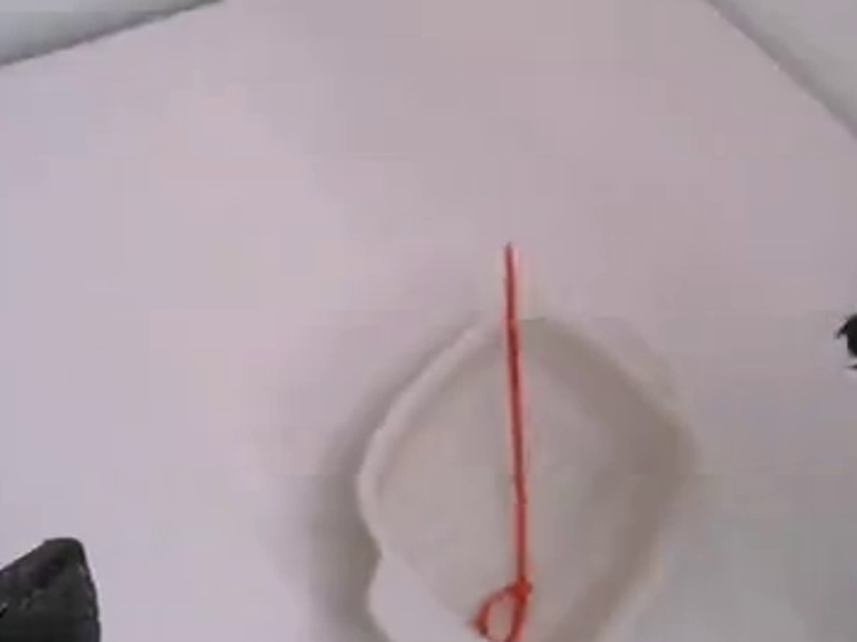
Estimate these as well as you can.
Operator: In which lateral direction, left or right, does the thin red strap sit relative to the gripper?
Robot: For the thin red strap, it's right.
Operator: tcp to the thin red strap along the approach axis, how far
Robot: About 25.5 centimetres along the axis.
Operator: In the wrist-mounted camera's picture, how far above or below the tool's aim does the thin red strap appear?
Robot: Roughly 27.3 centimetres down.
